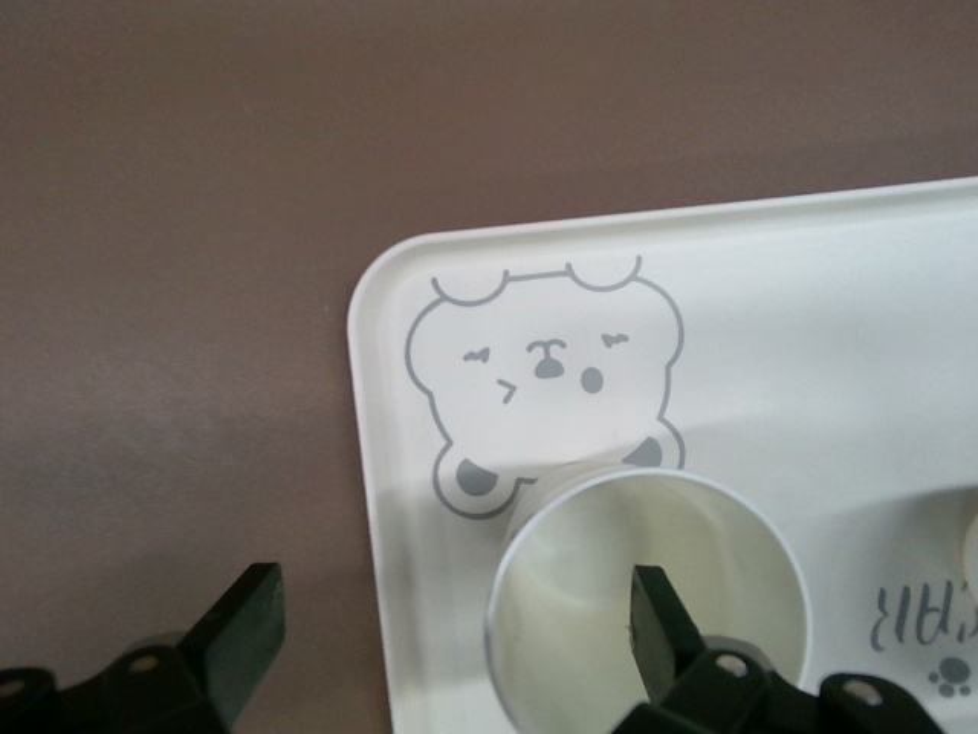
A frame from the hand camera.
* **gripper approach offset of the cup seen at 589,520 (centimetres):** 5.5
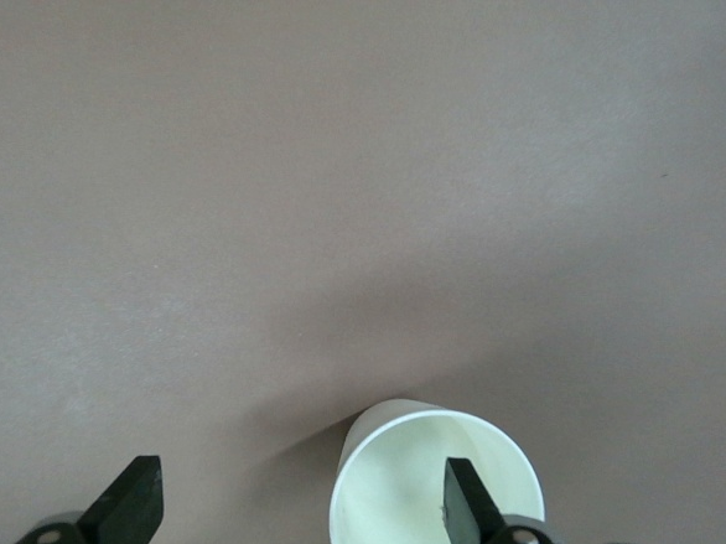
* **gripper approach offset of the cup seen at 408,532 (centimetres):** 6.8
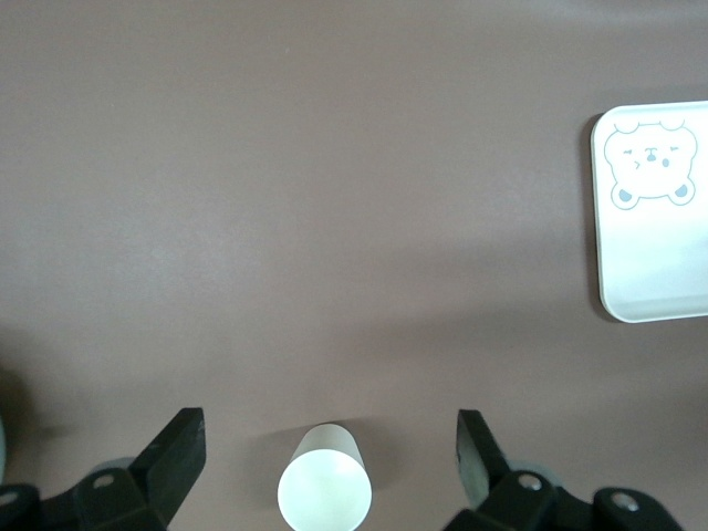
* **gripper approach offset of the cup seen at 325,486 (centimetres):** 17.2
